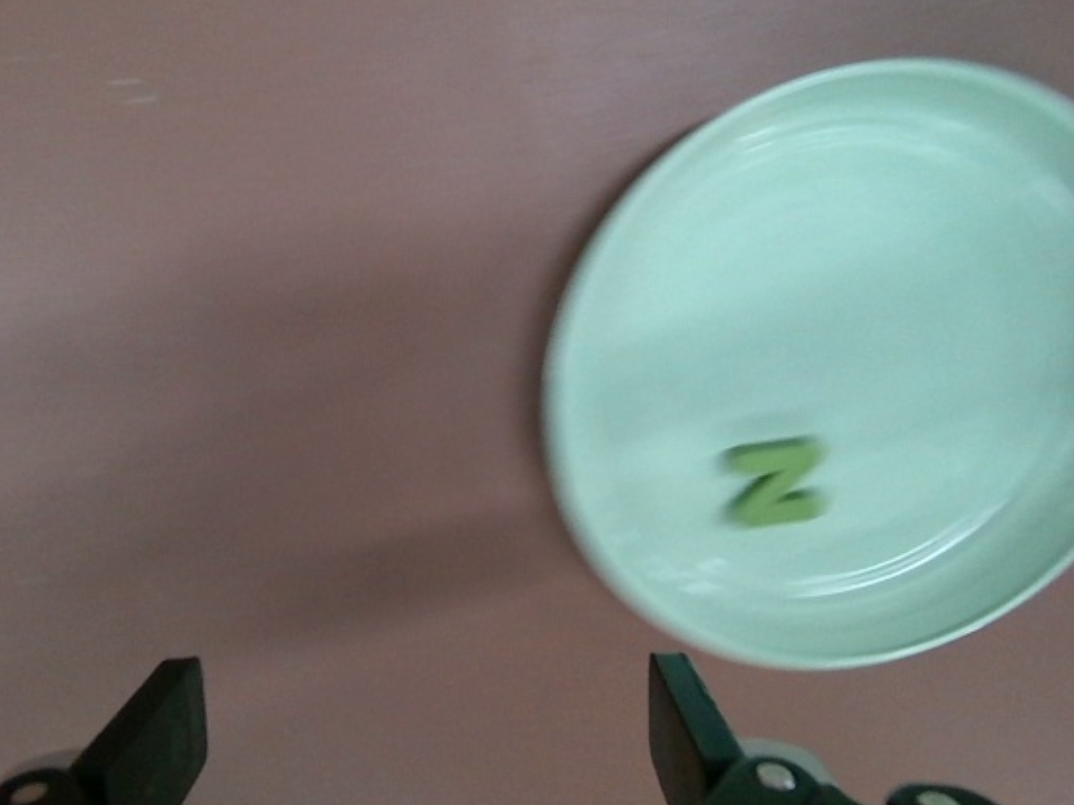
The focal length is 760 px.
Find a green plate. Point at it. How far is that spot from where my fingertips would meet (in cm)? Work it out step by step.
Where the fingertips would meet: pixel (426, 667), depth ≈ 16.4 cm
Green plate: pixel (819, 369), depth ≈ 25.7 cm
Ahead = object depth − fingertip depth = 25.7 − 16.4 = 9.3 cm
Right of the fingertips ≈ 12.9 cm
Down from the fingertips ≈ -6.8 cm
Total distance = √(ahead² + right² + down²) = √(9.3² + 12.9² + (-6.8)²) = 17.3 cm
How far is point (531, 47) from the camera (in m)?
0.232
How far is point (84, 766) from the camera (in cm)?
11.4
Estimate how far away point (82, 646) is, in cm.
28.5
